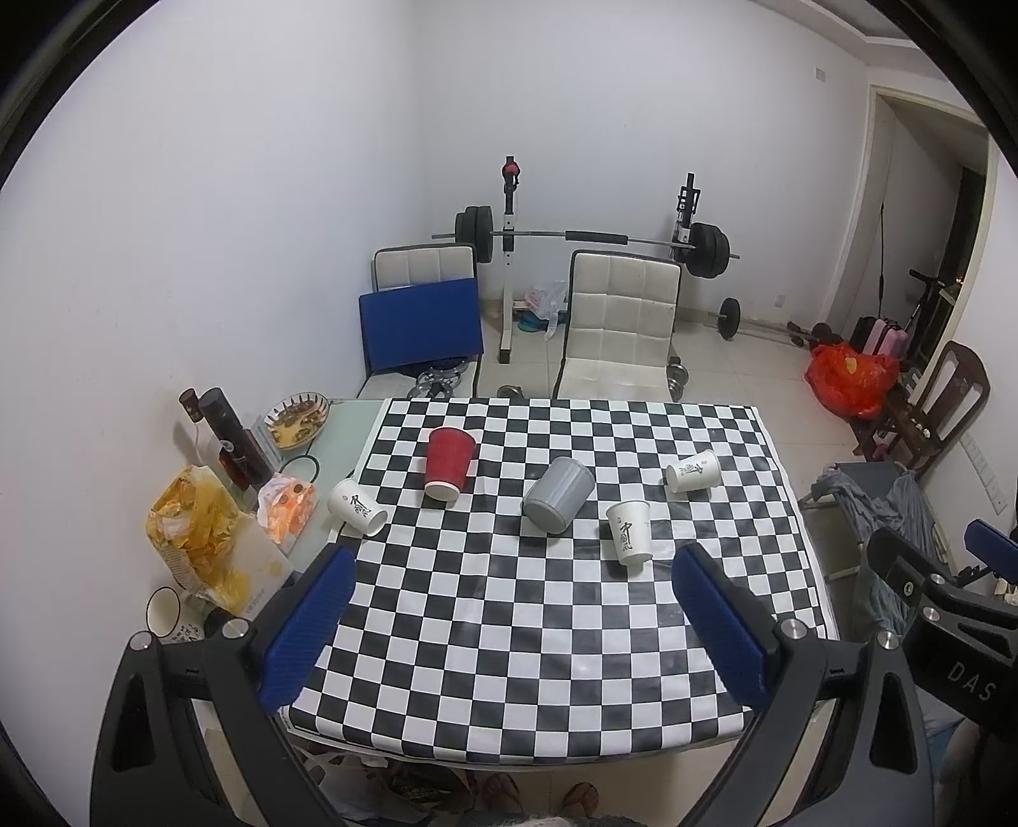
sensor-to-gray cup at pixel (559, 495) distance:
0.593 meters
sensor-to-desk at pixel (509, 637) distance:
0.506 meters
the gray cup at pixel (559, 495) width across:
0.081 meters
the gray cup at pixel (559, 495) real-world length:
0.122 meters
